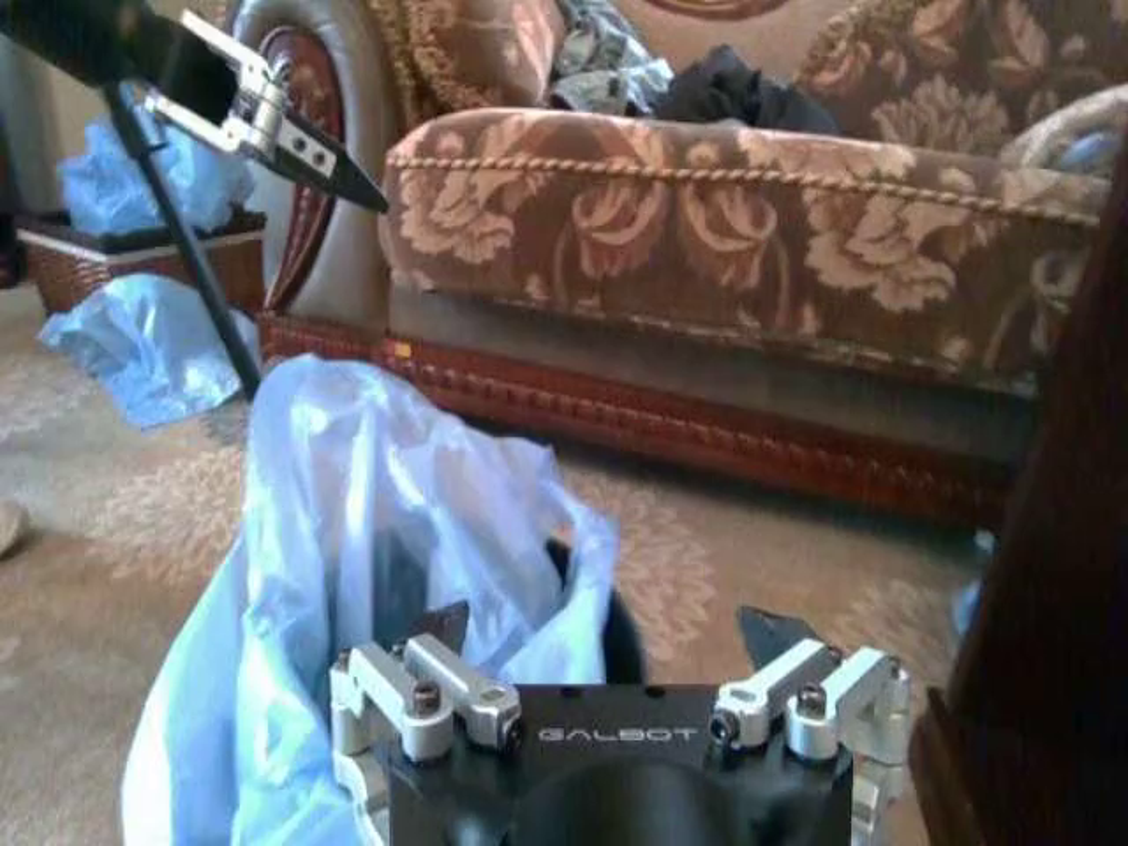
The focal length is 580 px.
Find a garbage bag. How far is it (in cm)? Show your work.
Location: (143, 335)
Edges: (104, 286), (171, 420)
Span in pixels = √((171 − 104)² + (420 − 286)²) = 150 px
Real span ≈ 29.8 cm
Depth = focal length × real span / span in pixels = 580 × 29.8 / 150 = 115.2 cm
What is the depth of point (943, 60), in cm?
123.9
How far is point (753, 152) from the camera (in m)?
0.80
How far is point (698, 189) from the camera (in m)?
0.80
